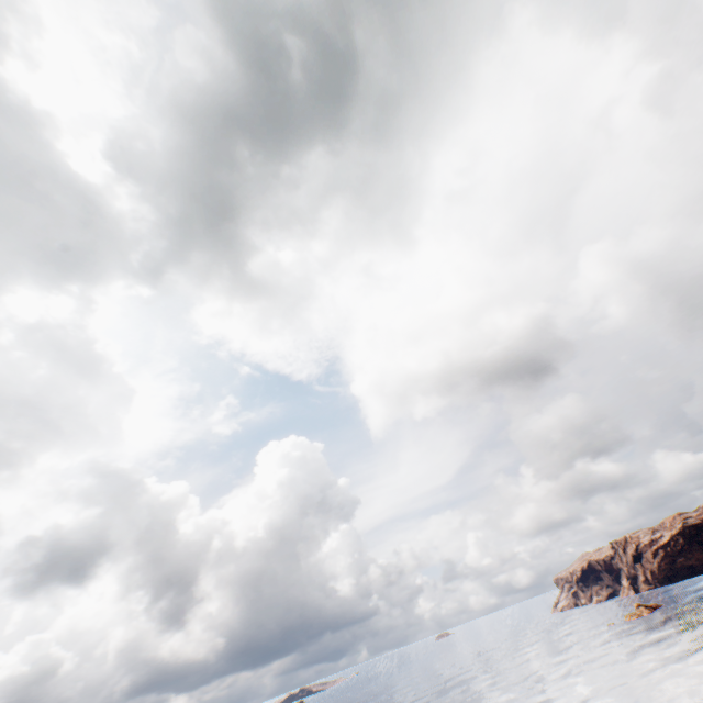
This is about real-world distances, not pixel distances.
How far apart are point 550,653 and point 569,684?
33.2 meters

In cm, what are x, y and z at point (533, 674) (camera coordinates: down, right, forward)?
(6005, 3375, 6525)

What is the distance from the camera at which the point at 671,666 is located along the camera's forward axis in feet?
145

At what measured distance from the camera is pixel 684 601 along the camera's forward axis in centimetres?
7744

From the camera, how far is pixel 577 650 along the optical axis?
70.6 meters

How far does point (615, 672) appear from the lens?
1954 inches

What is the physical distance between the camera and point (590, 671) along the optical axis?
54.4 metres

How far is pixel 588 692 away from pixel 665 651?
14.4m

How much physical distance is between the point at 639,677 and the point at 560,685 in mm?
13402

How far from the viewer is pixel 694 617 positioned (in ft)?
203

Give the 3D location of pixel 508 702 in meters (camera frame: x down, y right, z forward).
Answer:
(55.04, 24.55, 55.12)

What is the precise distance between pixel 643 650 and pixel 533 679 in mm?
19125

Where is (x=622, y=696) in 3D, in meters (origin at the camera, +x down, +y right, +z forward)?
(40.17, 31.49, 40.88)

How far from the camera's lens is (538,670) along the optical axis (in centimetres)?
6694

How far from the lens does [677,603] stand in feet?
257

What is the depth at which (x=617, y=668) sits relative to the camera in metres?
51.1
